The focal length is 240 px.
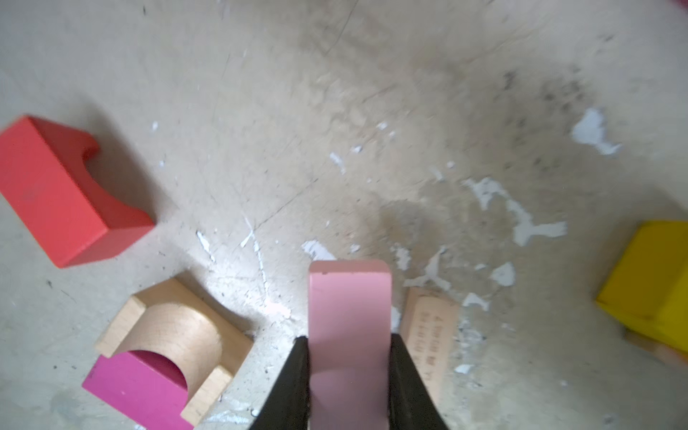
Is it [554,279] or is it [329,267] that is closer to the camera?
[329,267]

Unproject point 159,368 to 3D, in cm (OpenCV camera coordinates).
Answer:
(-9.6, 7.6, 12.7)

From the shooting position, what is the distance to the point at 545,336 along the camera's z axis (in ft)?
0.491

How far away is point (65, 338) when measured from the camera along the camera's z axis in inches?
5.47

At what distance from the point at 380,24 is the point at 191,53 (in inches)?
4.31

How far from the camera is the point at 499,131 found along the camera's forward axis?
14.6cm

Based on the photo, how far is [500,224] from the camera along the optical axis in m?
0.147

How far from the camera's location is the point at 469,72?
5.68 inches

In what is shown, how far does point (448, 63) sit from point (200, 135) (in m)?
0.150

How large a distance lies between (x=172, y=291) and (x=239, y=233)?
0.044m

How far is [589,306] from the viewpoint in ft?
0.493

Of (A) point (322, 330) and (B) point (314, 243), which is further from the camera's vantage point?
(B) point (314, 243)

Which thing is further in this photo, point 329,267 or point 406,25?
point 406,25

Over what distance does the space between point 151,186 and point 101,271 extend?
5.4cm

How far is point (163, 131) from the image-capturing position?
0.138 meters

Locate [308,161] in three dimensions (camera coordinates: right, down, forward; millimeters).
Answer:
(-20, -28, 142)

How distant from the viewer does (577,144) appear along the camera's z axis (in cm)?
14.8
